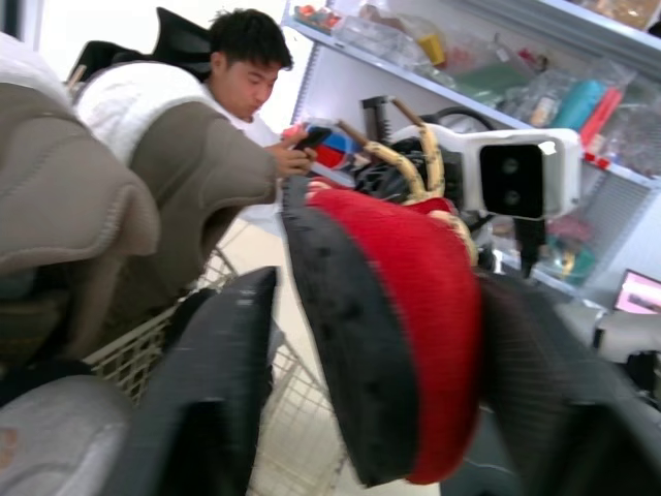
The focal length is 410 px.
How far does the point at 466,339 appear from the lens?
2.91 inches

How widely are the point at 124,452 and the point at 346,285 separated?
4.2 cm

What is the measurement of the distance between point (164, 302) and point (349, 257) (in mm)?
191

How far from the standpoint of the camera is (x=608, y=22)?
1194 millimetres

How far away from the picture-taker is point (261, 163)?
228 millimetres

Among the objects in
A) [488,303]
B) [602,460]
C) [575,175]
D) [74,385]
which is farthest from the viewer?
[575,175]

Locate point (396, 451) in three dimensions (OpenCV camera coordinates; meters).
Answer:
(0.011, 0.036, 0.071)

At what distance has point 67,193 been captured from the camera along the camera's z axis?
0.128 meters

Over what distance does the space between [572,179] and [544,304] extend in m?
0.167

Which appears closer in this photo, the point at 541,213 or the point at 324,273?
the point at 324,273

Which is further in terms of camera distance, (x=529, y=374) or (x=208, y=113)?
(x=208, y=113)

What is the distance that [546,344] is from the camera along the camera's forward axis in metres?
0.063

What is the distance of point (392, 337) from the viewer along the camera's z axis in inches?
2.75

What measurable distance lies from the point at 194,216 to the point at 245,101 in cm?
93.2

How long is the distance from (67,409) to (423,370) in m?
0.128

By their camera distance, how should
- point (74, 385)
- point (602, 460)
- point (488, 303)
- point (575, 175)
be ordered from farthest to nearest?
point (575, 175) > point (74, 385) > point (488, 303) > point (602, 460)

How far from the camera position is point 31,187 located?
0.125m

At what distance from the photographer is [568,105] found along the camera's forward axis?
1.335 metres

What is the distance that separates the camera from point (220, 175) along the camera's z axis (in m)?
0.217

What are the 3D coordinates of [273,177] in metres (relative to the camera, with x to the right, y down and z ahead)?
(-0.034, -0.039, 0.230)

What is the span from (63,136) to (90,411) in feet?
0.312

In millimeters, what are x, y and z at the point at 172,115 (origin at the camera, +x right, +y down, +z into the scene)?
(-89, -72, 224)

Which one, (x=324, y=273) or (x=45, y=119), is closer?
(x=324, y=273)
